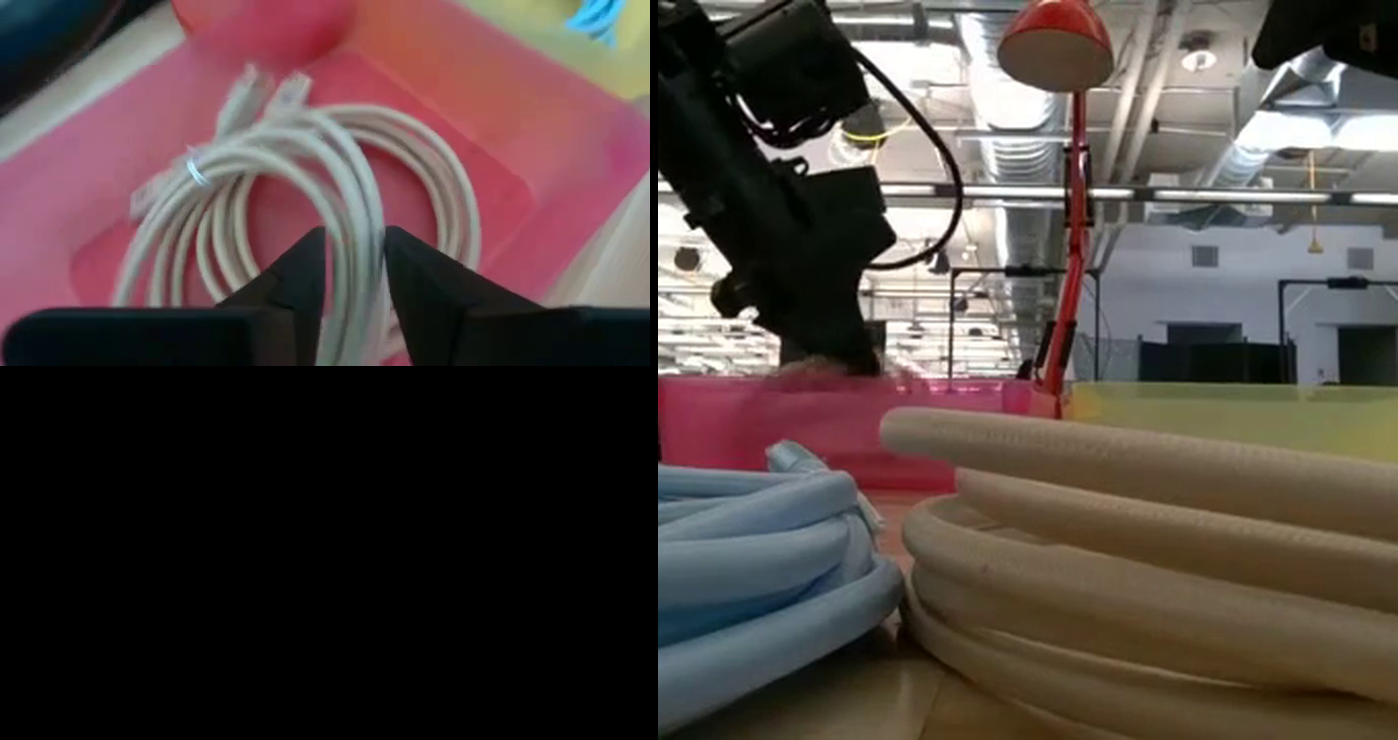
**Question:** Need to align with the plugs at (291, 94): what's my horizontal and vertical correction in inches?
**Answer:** left 1.3 inches, then up 1.5 inches

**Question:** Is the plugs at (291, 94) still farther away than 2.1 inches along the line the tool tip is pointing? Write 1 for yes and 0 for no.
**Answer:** 1

